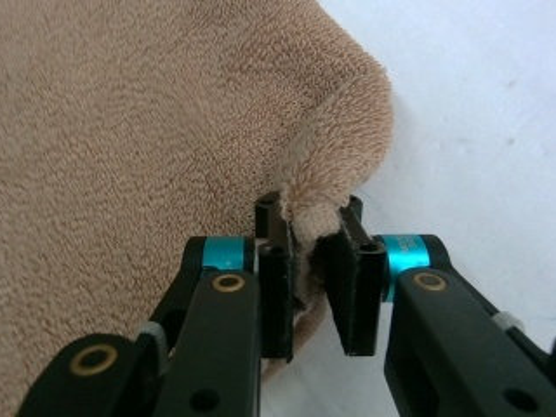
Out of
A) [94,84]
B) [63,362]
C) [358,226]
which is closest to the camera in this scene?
[63,362]

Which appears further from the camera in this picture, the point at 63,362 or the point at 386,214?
the point at 386,214

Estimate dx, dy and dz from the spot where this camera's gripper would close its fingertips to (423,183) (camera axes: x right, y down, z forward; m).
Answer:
(0.039, -0.016, 0.003)

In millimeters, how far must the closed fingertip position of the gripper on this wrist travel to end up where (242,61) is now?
58

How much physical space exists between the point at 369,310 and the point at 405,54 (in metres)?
0.089

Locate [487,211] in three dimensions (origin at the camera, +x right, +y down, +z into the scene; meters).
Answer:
(0.061, 0.001, 0.111)

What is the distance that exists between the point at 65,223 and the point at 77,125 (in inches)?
1.34

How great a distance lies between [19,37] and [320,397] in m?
0.165

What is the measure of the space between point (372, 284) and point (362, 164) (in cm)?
3.2

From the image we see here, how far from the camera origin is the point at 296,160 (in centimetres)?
9.8

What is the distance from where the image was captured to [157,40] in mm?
127

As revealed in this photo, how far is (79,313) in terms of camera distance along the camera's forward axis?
0.101m

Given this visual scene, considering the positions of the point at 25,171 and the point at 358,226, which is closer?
the point at 358,226

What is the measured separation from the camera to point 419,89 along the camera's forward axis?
122 mm

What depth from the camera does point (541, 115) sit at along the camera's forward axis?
116 millimetres

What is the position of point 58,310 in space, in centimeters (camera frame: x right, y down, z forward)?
(-6.1, 2.8, 10.2)

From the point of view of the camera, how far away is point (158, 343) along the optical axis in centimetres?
6.2

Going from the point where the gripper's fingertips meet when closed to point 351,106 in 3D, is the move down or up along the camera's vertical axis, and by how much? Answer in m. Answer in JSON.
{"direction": "up", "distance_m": 0.035}

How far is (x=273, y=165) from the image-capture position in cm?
10.5

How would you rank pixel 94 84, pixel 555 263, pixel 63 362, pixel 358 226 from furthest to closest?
pixel 94 84
pixel 555 263
pixel 358 226
pixel 63 362

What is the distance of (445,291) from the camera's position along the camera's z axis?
0.068 metres

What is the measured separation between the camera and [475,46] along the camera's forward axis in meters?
0.123

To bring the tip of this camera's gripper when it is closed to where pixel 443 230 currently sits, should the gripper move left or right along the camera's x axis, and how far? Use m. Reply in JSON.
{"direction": "right", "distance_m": 0.043}

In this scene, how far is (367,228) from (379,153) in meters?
0.020

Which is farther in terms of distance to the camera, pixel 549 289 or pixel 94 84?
pixel 94 84

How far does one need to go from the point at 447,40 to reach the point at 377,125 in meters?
0.052

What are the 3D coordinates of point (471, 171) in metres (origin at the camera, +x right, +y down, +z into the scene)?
(0.058, -0.011, 0.114)
